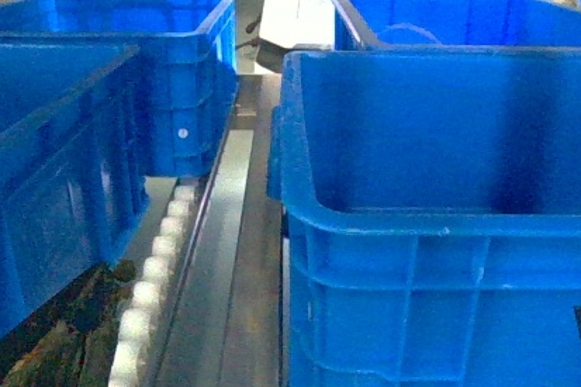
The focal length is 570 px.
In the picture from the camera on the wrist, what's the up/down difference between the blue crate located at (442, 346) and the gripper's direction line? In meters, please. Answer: 0.125 m down.
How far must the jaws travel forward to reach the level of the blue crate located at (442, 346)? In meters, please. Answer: 0.096 m.
